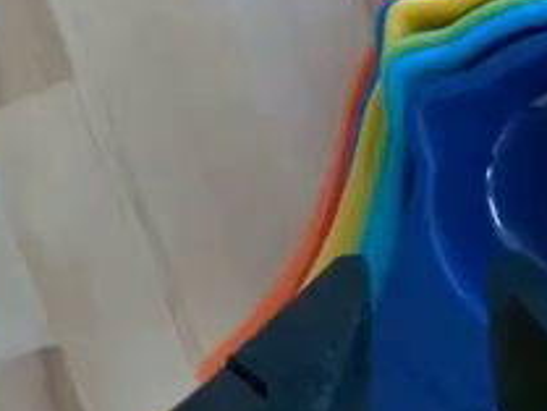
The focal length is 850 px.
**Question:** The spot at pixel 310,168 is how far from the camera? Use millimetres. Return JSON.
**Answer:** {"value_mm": 222}

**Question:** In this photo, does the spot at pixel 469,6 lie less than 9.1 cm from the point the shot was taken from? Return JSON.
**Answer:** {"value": false}

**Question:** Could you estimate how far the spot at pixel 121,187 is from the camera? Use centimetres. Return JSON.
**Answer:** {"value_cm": 24.3}

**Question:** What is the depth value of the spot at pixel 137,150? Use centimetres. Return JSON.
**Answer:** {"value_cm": 23.9}

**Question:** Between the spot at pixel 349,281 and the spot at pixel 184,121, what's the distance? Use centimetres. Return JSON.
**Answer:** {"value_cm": 14.3}

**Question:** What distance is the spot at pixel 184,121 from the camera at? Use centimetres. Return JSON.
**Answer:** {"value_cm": 23.2}

